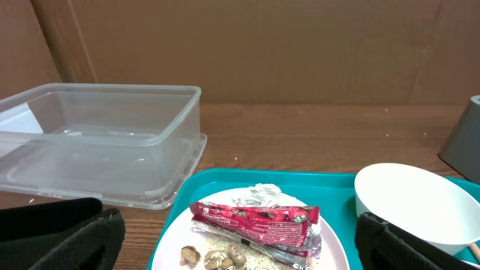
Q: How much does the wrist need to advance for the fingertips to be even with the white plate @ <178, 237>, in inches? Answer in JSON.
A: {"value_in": 4.7}
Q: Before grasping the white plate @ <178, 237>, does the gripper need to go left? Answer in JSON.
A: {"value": true}
